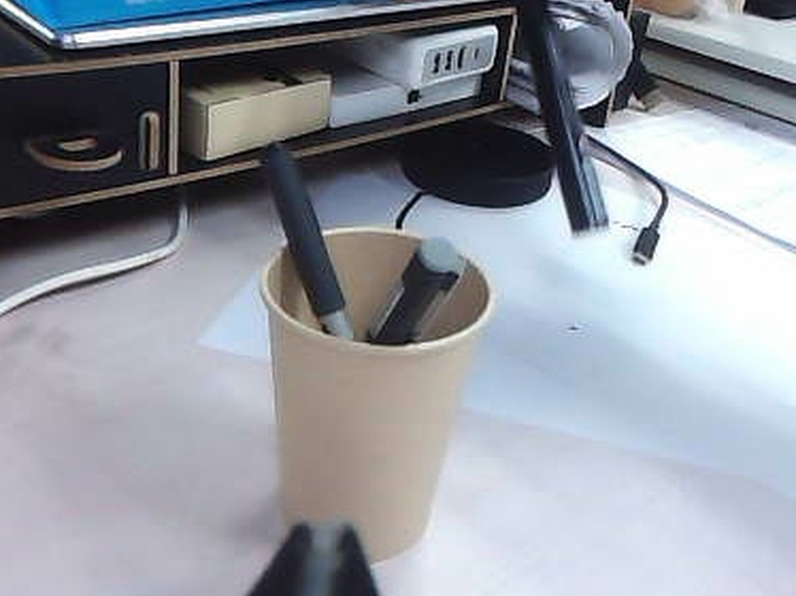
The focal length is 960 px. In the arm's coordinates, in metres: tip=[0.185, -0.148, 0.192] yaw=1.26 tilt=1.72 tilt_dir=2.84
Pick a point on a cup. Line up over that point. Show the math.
Cup: pixel (365, 411)
Spot straight below the gripper: below the image
Offset right in the image ≈ 0.001 m
Offset up in the image ≈ 0.174 m
Image right, in the arm's axes = (cos(yaw), sin(yaw)) = (cos(1.26), sin(1.26)) = (0.306, 0.952)
Image up, in the arm's axes = (-sin(yaw), cos(yaw)) = (-0.952, 0.306)
Move = offset right * image right + offset up * image up = 0.001 * (0.306, 0.952) + 0.174 * (-0.952, 0.306) = (-0.165, 0.054) m
Goal = tip + move = (0.185, -0.148) + (-0.165, 0.054) = (0.020, -0.094) m
Length of the move = sqrt((-0.165)^2 + 0.054^2) = 0.174 m
Lined up before the move (within 0.02 m)? 0.174 >= 0.02, so no
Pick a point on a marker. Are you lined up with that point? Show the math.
Marker: pixel (299, 216)
Spot straight below the gripper: below the image
Offset right in the image ≈ -0.025 m
Offset up in the image ≈ 0.195 m
Image right, in the arm's axes = (cos(yaw), sin(yaw)) = (cos(1.26), sin(1.26)) = (0.306, 0.952)
Image up, in the arm's axes = (-sin(yaw), cos(yaw)) = (-0.952, 0.306)
Move = offset right * image right + offset up * image up = -0.025 * (0.306, 0.952) + 0.195 * (-0.952, 0.306) = (-0.193, 0.036) m
Goal = tip + move = (0.185, -0.148) + (-0.193, 0.036) = (-0.008, -0.112) m
Length of the move = sqrt((-0.193)^2 + 0.036^2) = 0.196 m
Lined up (within 0.02 m)? 0.196 >= 0.02, so no
